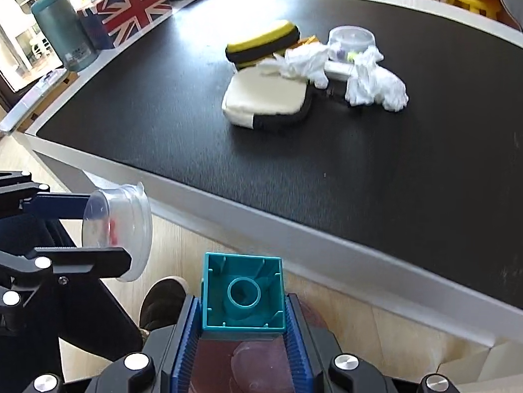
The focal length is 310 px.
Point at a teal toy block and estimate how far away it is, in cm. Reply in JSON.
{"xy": [242, 287], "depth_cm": 11.8}
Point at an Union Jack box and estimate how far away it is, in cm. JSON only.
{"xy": [139, 4], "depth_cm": 43.2}
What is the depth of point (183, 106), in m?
0.290
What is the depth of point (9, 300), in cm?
9.5
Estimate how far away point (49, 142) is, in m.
0.332
